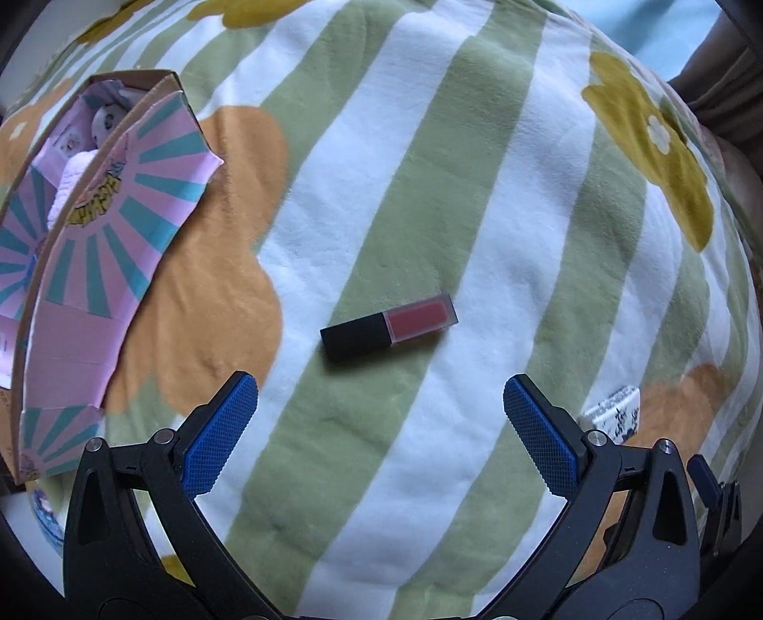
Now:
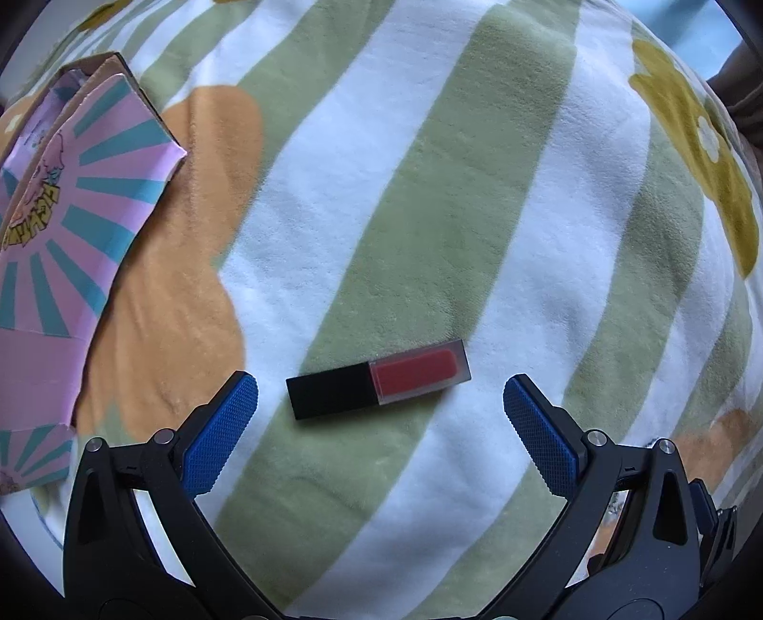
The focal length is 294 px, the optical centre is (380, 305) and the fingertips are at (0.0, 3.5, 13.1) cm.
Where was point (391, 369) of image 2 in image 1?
[399, 316]
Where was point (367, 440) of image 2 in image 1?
[382, 380]
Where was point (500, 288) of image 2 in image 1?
[474, 259]
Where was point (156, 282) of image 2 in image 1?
[198, 266]
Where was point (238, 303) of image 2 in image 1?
[275, 278]
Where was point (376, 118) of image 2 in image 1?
[375, 136]
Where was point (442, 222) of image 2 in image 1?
[429, 213]
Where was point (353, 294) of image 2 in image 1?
[366, 267]
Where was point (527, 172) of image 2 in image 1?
[492, 174]
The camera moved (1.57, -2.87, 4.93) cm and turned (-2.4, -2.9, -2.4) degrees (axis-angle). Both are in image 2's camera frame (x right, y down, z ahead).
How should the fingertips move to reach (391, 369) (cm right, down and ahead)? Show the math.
In image 1: (399, 316)
Lens distortion: small
With the camera's turn undone = (399, 316) rotated by (2.4, 2.9, 2.4) degrees = (414, 305)
Shift in y = 305 - 369 = -64 px
Pixels from centre = 305 - 305 = 0 px
Depth = (focal length * move down - pixels from centre * move ahead) / shift = (294 * (-2.87) - 0 * 4.93) / (-64) = (-843.78 - 0) / (-64) = -843.78 / (-64) = 13.2 cm
Right of the camera = (x - centre x) * depth / focal length = (391 - 380) * 13.2 / 294 = 0.5 cm
Down from the camera = (y - centre y) * depth / focal length = (369 - 305) * 13.2 / 294 = 2.9 cm
Offset = (right, down, depth) - fingertips = (0.5, 2.9, 13.2) - (0.0, 3.5, 13.1) = (0.5, -0.6, 0.1) cm
Would closing now pinch that exact spot? yes
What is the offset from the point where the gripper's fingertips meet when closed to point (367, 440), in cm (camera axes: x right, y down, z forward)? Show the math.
In image 1: (382, 380)
Lens distortion: too large to triangulate
Depth ≈ 14.0 cm
Right of the camera ≈ -0.6 cm
Down from the camera ≈ 6.9 cm
Offset = (right, down, depth) - fingertips = (-0.6, 6.9, 14.0) - (0.0, 3.5, 13.1) = (-0.6, 3.4, 0.9) cm
Would closing now pinch that exact spot? no
